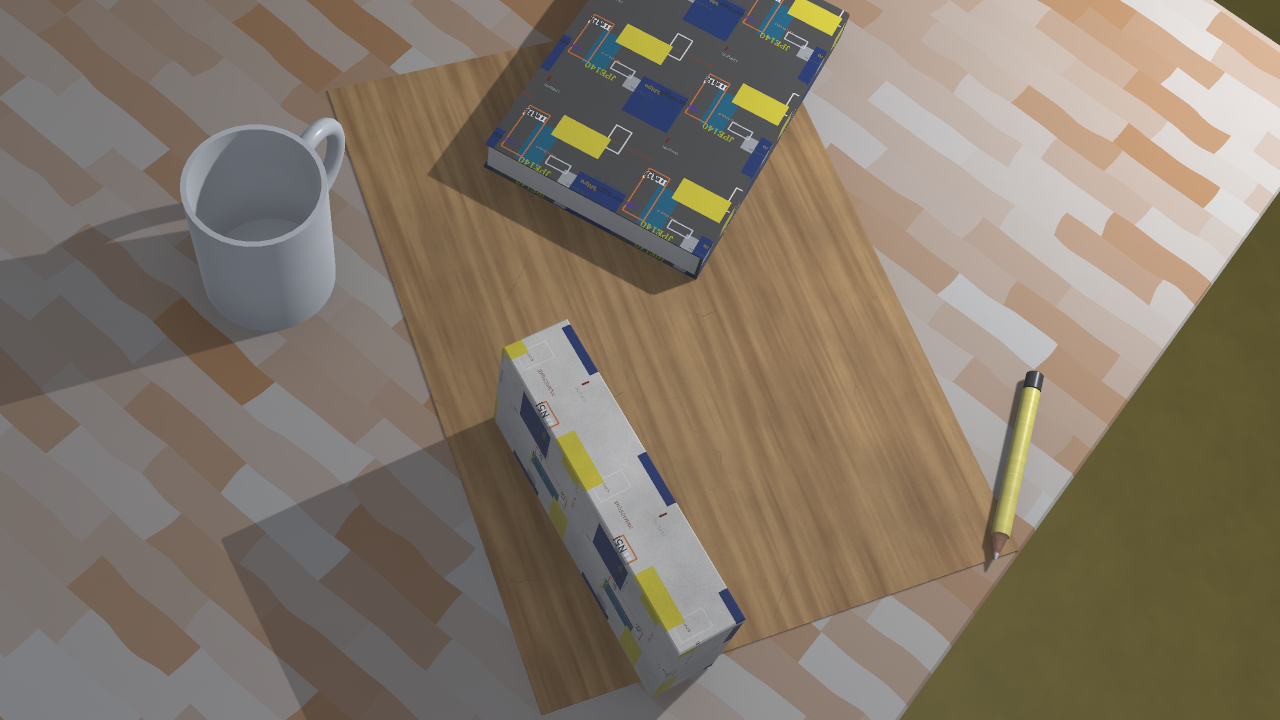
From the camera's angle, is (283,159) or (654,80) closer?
(283,159)

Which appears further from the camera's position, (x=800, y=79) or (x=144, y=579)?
(x=800, y=79)

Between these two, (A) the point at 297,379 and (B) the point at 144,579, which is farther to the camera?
(A) the point at 297,379

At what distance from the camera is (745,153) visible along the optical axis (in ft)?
2.909

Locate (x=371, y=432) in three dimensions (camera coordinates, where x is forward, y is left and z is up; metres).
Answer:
(0.805, 0.146, -0.039)

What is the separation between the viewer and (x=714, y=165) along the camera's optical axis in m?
0.880

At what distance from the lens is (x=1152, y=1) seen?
1019 mm

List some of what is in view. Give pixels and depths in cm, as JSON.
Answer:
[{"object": "box", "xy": [612, 509], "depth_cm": 70.8}, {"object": "mug", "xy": [262, 205], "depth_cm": 83.5}]

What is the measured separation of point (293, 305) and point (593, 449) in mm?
200

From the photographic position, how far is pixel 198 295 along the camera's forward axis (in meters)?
0.826

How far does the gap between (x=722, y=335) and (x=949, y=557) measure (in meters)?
0.179

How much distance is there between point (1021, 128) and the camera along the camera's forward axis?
95.6 centimetres

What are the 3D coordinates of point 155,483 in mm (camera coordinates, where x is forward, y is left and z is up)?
(776, 254, -65)

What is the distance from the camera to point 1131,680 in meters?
1.668

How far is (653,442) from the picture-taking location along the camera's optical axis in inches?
32.47

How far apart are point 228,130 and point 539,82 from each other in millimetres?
201

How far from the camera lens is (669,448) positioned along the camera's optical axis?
825mm

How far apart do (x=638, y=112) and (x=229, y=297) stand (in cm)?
26.5
